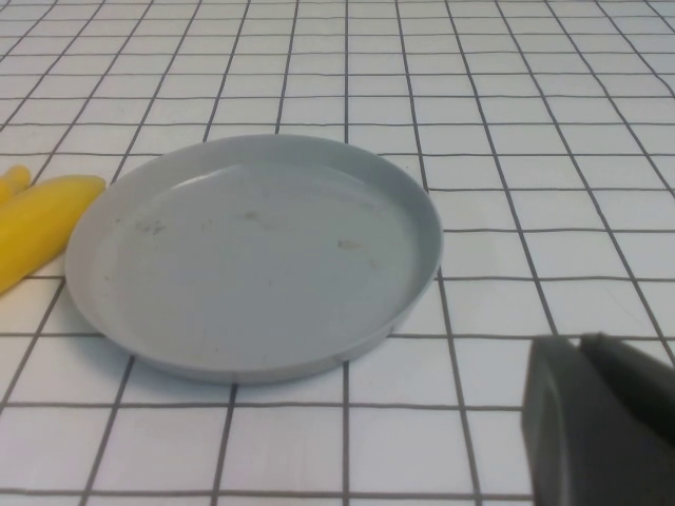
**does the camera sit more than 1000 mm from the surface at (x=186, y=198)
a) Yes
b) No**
b) No

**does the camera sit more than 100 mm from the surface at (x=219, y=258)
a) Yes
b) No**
a) Yes

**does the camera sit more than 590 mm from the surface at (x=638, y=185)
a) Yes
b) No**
b) No

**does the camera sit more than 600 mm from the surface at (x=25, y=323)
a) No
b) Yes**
a) No

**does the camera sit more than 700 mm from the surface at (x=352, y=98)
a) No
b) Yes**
a) No

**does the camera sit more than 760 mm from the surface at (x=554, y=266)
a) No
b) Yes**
a) No

